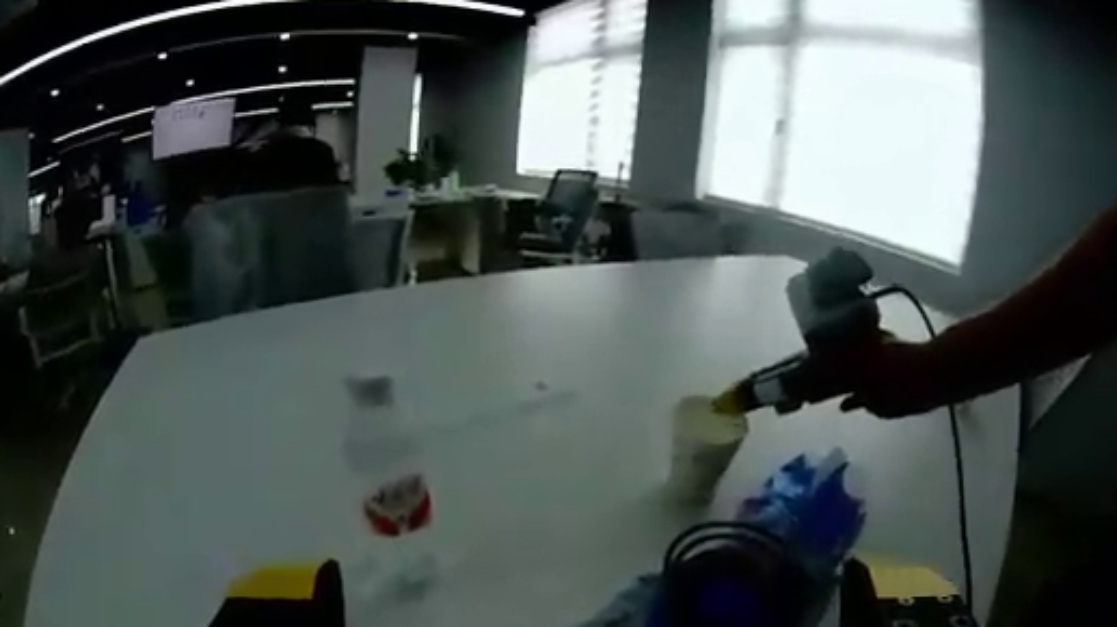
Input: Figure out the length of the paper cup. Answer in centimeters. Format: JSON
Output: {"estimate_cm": 9.0}
